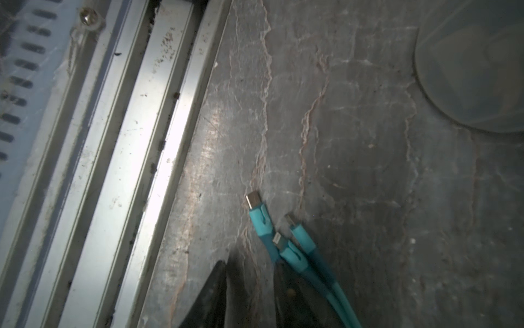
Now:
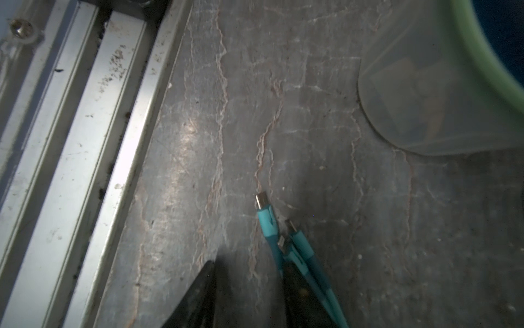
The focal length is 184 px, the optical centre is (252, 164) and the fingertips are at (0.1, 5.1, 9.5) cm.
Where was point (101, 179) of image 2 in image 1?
[152, 155]
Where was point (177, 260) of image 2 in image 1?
[223, 232]
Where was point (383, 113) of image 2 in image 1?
[444, 86]
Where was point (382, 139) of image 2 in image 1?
[442, 115]
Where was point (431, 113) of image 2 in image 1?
[505, 84]
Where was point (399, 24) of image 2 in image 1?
out of view
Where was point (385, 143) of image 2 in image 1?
[446, 120]
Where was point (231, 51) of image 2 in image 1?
[275, 28]
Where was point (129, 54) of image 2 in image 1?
[178, 36]
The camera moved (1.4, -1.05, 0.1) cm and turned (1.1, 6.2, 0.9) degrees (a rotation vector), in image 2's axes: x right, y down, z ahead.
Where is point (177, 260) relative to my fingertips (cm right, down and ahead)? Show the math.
Match in image 1: (223, 232)
Lens distortion: small
Corrected for the turn = (223, 232) rotated by (-1.1, -6.2, -0.9) degrees = (203, 238)
Parallax in x = 203 - 177 = 26 px
Pixels from centre = 203 - 252 = -49 px
Depth = (focal length * move right - pixels from centre * move ahead) / parallax = (184 * 1.4 - (-49) * 0.1) / 26 = (257.6 - (-4.9)) / 26 = 262.5 / 26 = 10.1 cm
Right of the camera ≈ -4.1 cm
Down from the camera ≈ 4.9 cm
Offset = (right, down, depth) - fingertips = (-4.1, 4.9, 10.1) - (0.1, 5.1, 9.5) = (-4.2, -0.2, 0.6) cm
Between the fingers? maybe
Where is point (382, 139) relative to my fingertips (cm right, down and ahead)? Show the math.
Match in image 1: (442, 115)
Lens distortion: small
Corrected for the turn = (442, 115) rotated by (-1.1, -6.2, -0.9) degrees = (403, 121)
Parallax in x = 403 - 382 = 21 px
Pixels from centre = 403 - 252 = 151 px
Depth = (focal length * move right - pixels from centre * move ahead) / parallax = (184 * 1.4 - 151 * 0.1) / 21 = (257.6 - 15.1) / 21 = 242.5 / 21 = 11.5 cm
Right of the camera = (x - centre x) * depth / focal length = (382 - 252) * 11.5 / 184 = 8.1 cm
Down from the camera = (y - centre y) * depth / focal length = (139 - 164) * 11.5 / 184 = -1.6 cm
Offset = (right, down, depth) - fingertips = (8.1, -1.6, 11.5) - (0.1, 5.1, 9.5) = (8.0, -6.7, 2.0) cm
Between the fingers? no
